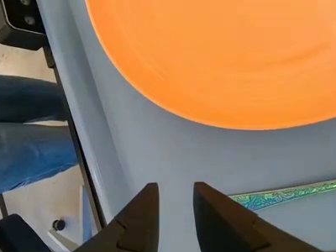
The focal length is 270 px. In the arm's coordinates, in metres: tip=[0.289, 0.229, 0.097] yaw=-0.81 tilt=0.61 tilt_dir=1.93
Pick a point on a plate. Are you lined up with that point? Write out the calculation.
Plate: at (257, 59)
Going straight down, the gripper lands at: (248, 161)
Gap right in the picture: about 0.005 m
Gap up in the picture: about 0.070 m
Picture right, in the arm's axes = (cos(yaw), sin(yaw)) = (cos(-0.81), sin(-0.81)) = (0.689, -0.724)
Picture up, in the arm's axes = (-sin(yaw), cos(yaw)) = (0.724, 0.689)
Move = gap right * picture right + gap up * picture up = 0.005 * (0.689, -0.724) + 0.070 * (0.724, 0.689) = (0.054, 0.045) m
New position = tip + move = (0.289, 0.229) + (0.054, 0.045) = (0.343, 0.274) m
Distance to move = sqrt(0.054^2 + 0.045^2) = 0.070 m
Lined up (within 0.02 m)? 0.070 >= 0.02, so no
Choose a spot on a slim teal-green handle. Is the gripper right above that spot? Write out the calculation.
Slim teal-green handle: at (333, 186)
Going straight down, the gripper lands at: (248, 161)
Gap right in the picture: about 0.053 m
Gap up in the picture: about -0.011 m
Picture right, in the arm's axes = (cos(yaw), sin(yaw)) = (cos(-0.81), sin(-0.81)) = (0.689, -0.724)
Picture up, in the arm's axes = (-sin(yaw), cos(yaw)) = (0.724, 0.689)
Move = gap right * picture right + gap up * picture up = 0.053 * (0.689, -0.724) + (-0.011) * (0.724, 0.689) = (0.029, -0.046) m
New position = tip + move = (0.289, 0.229) + (0.029, -0.046) = (0.318, 0.183) m
Distance to move = sqrt(0.029^2 + (-0.046)^2) = 0.054 m
Lined up (within 0.02 m)? 0.054 >= 0.02, so no
